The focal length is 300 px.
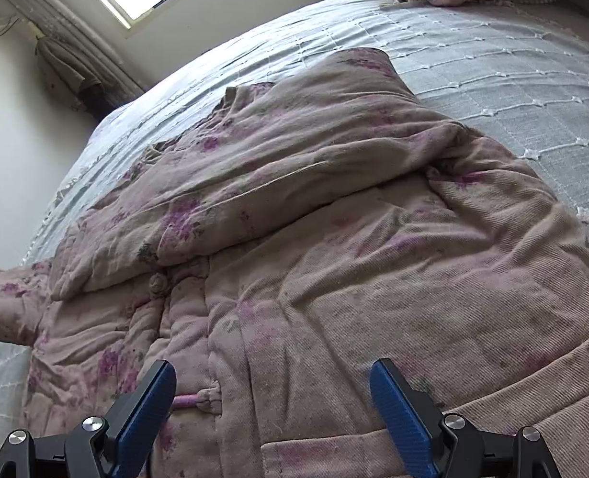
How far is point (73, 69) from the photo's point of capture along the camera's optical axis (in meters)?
1.43

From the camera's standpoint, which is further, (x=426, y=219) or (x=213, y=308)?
(x=213, y=308)

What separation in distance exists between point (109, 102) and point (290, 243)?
2.51m

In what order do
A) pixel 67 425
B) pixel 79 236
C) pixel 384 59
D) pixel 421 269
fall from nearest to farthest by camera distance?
pixel 421 269
pixel 67 425
pixel 384 59
pixel 79 236

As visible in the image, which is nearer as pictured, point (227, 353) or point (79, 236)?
point (227, 353)

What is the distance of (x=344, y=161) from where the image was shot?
188 millimetres

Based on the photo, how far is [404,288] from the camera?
13.8 centimetres

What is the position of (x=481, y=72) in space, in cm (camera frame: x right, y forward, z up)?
(23.8, 27.5, 22.3)

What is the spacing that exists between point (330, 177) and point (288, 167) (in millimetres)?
30

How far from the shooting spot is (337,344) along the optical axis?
0.445 ft

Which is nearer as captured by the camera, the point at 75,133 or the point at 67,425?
the point at 67,425

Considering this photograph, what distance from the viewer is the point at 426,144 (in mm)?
175

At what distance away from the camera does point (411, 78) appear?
1.051 feet

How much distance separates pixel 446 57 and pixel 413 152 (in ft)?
0.96

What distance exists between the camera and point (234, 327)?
6.59 inches

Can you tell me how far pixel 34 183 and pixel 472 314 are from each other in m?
2.19

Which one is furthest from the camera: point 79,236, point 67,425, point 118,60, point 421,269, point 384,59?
point 118,60

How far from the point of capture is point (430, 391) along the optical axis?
0.10 meters

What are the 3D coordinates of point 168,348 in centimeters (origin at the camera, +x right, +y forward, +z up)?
(-8.5, 17.8, -7.2)

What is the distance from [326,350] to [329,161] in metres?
0.12

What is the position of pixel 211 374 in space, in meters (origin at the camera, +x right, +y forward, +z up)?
(-0.049, 0.156, -0.079)

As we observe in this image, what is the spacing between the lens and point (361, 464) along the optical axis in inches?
3.83

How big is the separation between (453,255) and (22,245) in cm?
194.7
